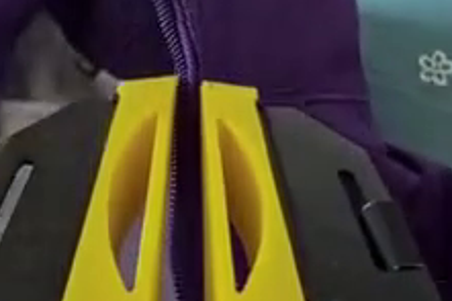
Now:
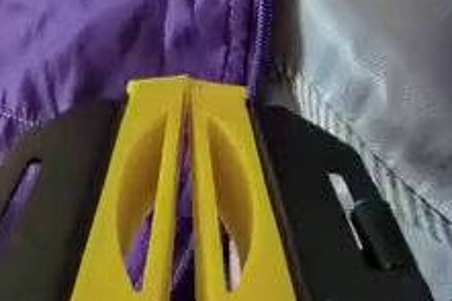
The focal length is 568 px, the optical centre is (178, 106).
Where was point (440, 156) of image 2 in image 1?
hidden
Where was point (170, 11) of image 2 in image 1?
out of view
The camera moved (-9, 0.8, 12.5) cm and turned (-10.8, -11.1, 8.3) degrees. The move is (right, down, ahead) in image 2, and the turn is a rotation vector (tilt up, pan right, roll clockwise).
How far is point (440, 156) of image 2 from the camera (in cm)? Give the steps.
Match in image 1: hidden, so can't triangulate
Depth ~ 16.0 cm
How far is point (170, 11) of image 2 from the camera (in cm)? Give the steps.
Match in image 1: out of view, so can't triangulate
Depth ~ 23.4 cm
